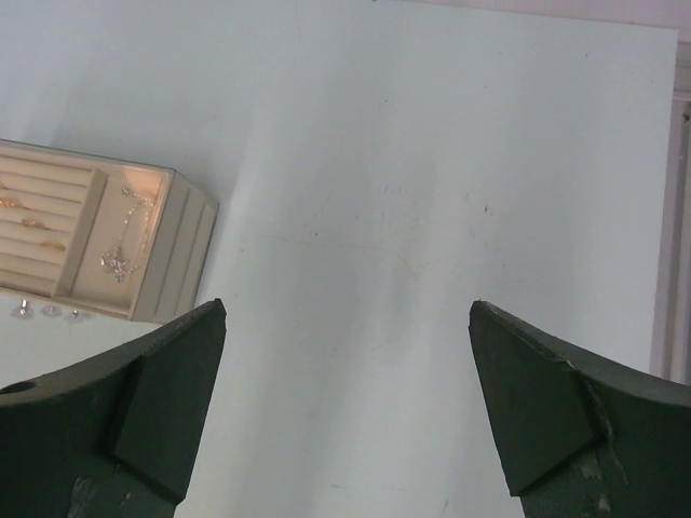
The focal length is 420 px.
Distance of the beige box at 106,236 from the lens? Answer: about 387 mm
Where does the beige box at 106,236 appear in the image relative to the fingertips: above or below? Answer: above
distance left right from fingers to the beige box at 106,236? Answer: left: 224 mm
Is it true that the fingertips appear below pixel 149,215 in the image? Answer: yes
